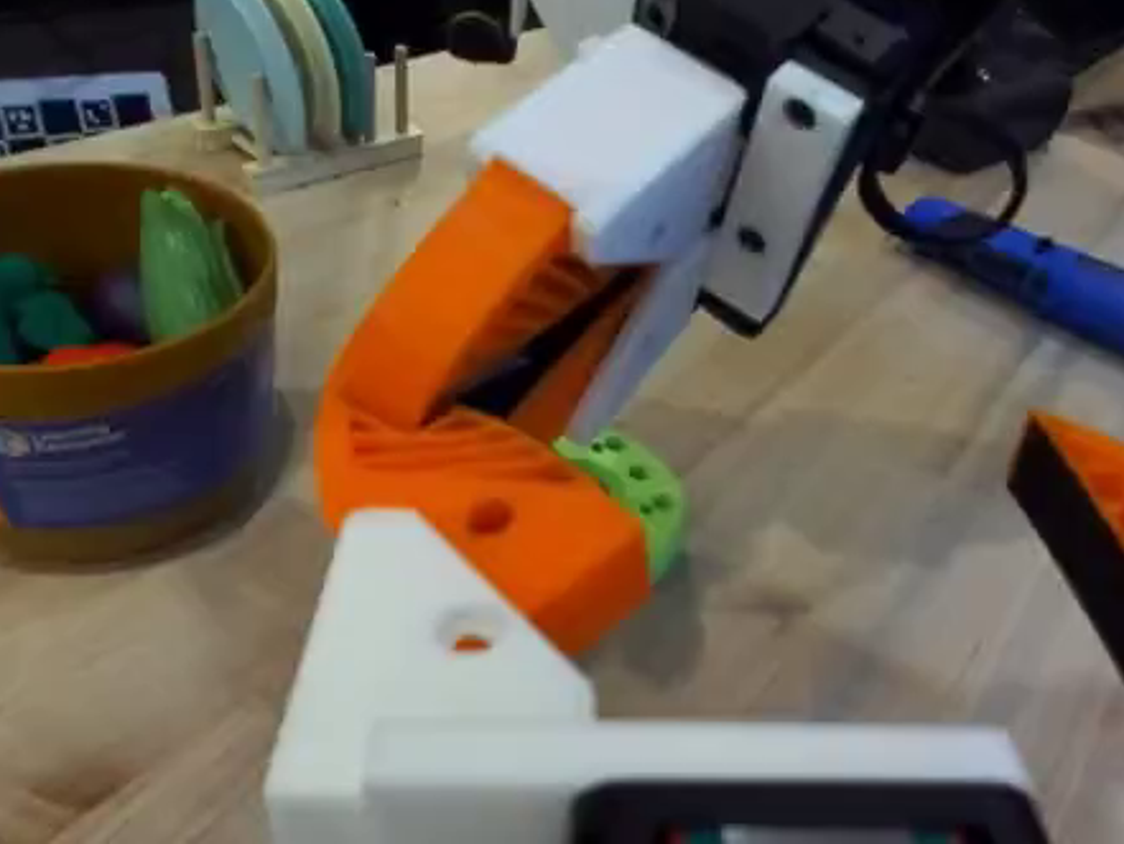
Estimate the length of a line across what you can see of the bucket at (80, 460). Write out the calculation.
Real size ≈ 15.4 cm
Edge pixels: (48, 164), (48, 562)
Apparent size = 562 − 164 = 398 px
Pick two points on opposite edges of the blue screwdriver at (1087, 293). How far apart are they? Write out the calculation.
Real size ≈ 4.4 cm
Edge pixels: (1071, 330), (1102, 260)
Apparent size = √((1102 − 1071)² + (330 − 260)²) = 77 px
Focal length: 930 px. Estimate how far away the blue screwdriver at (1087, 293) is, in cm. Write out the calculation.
Depth = focal length × real size / apparent size = 930 × 4.4 / 77 = 53.1 cm
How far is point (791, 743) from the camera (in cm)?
8.5
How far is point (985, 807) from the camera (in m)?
0.078
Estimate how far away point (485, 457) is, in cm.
14.8
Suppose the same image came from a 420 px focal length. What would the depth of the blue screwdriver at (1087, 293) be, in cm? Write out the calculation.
Depth = focal length × real size / apparent size = 420 × 4.4 / 77 = 24.0 cm
